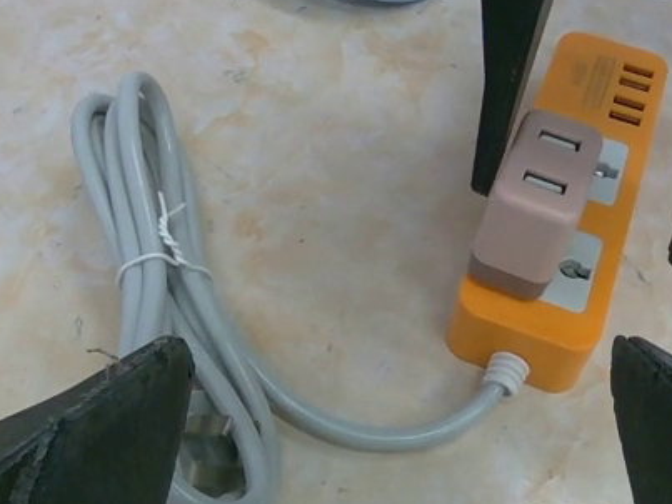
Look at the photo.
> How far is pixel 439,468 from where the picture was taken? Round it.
About 9 inches.
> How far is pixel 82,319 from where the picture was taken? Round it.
About 10 inches.
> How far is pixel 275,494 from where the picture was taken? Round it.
About 9 inches.
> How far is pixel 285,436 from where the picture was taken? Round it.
About 9 inches.
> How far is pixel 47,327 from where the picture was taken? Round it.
About 10 inches.
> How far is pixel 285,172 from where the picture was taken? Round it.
About 12 inches.
